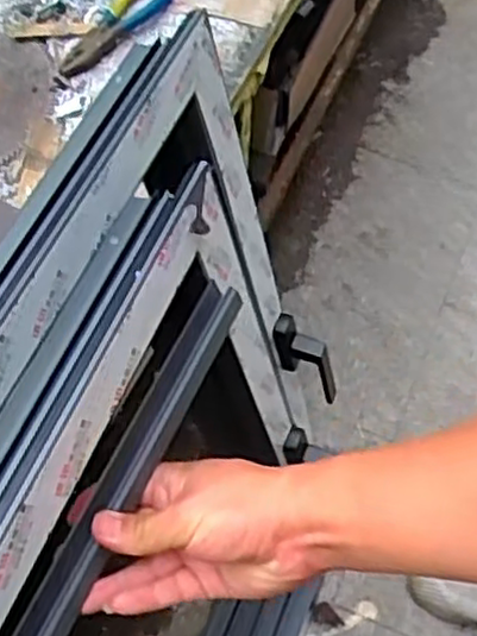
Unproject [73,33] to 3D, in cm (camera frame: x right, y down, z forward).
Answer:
(-18.6, -32.1, 92.1)

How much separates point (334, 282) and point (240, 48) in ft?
2.414

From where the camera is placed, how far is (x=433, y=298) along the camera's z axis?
60.41 inches

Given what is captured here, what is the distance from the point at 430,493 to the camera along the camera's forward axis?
16.37 inches

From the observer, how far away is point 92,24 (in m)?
0.925

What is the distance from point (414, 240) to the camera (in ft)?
5.284

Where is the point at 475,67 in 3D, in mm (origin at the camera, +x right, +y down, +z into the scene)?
(549, -582, 1851)

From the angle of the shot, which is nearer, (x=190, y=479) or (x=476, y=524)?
(x=476, y=524)

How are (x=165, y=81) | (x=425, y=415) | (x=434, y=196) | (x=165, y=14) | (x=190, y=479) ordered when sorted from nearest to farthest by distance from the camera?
1. (x=190, y=479)
2. (x=165, y=81)
3. (x=165, y=14)
4. (x=425, y=415)
5. (x=434, y=196)

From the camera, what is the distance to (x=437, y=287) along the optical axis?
1.551 meters

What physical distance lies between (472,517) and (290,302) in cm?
115.1

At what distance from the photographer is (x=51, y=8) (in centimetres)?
93.8

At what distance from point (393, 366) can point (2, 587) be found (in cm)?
109.3

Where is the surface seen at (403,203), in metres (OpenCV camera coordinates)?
(0.341, -0.235, 1.654)

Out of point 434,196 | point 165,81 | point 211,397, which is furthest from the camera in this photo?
point 434,196

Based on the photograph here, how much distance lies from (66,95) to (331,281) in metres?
0.797

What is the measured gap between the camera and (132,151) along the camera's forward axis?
574mm

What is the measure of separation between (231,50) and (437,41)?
3.821ft

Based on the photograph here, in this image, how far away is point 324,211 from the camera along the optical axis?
5.355 ft

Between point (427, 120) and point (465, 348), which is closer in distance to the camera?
point (465, 348)

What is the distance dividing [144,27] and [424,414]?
82.0 centimetres

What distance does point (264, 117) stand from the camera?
1507 mm

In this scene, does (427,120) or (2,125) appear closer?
(2,125)
